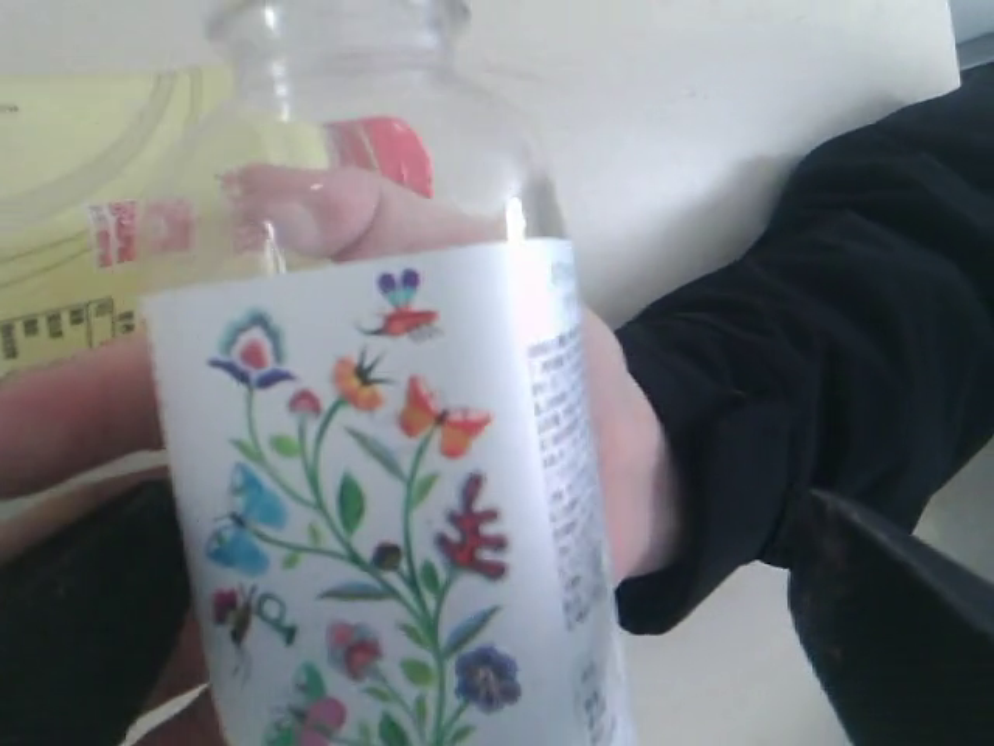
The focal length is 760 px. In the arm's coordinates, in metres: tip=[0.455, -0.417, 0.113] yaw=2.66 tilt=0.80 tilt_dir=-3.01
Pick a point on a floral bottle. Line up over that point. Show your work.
Floral bottle: at (390, 498)
Where the gripper would land: (202, 473)
Error right in the picture ~ -0.029 m (as if seen from straight overhead; perspective puts the point's pixel right of the landing spot)
Error up in the picture ~ 0.011 m (as if seen from straight overhead; perspective puts the point's pixel below the landing spot)
Picture right, in the arm's axes = (cos(yaw), sin(yaw)) = (cos(2.66), sin(2.66)) = (-0.886, 0.463)
Picture up, in the arm's axes = (-sin(yaw), cos(yaw)) = (-0.463, -0.886)
Move = error right * picture right + error up * picture up = -0.029 * (-0.886, 0.463) + 0.011 * (-0.463, -0.886) = (0.021, -0.023) m
Goal = tip + move = (0.455, -0.417) + (0.021, -0.023) = (0.476, -0.440) m
Length of the move = sqrt(0.021**2 + (-0.023)**2) = 0.031 m
Lined up to begin with (within 0.02 m)? 0.031 >= 0.02, so no
